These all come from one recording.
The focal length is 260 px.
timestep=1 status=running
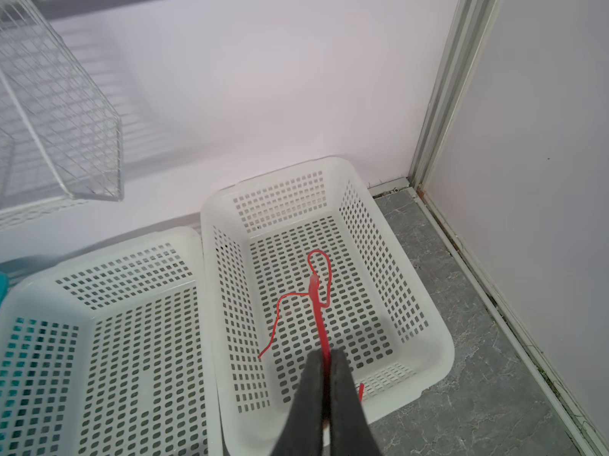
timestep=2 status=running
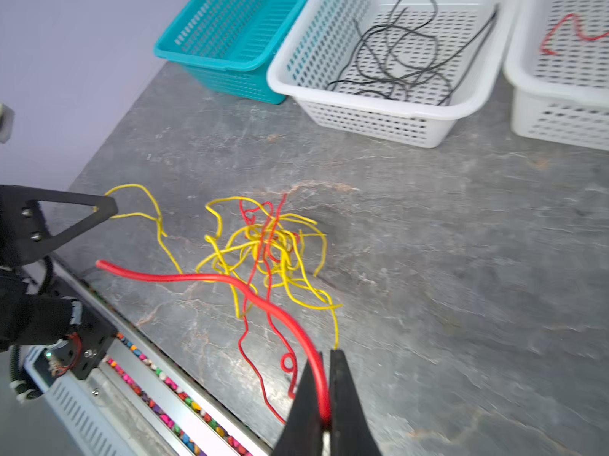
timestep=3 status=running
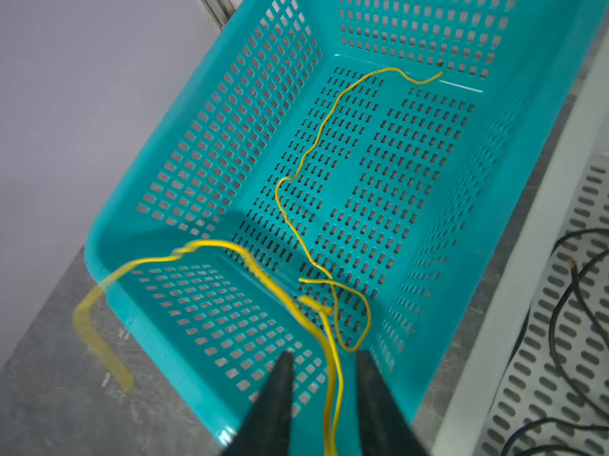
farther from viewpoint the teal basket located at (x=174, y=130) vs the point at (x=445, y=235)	teal basket located at (x=174, y=130)
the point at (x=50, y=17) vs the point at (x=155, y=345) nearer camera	point at (x=155, y=345)
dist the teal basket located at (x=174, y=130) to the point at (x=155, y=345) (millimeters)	162
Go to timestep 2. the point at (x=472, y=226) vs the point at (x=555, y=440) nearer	point at (x=555, y=440)
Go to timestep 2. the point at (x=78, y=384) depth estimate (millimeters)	394
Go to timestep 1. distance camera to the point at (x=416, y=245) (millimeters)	462
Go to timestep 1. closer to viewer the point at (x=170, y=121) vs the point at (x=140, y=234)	point at (x=170, y=121)
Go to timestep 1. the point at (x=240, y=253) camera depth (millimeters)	469
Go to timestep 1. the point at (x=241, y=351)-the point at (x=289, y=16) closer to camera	point at (x=289, y=16)
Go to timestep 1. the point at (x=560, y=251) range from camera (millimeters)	305
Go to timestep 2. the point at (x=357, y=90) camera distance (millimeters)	407
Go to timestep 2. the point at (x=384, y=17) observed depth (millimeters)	448
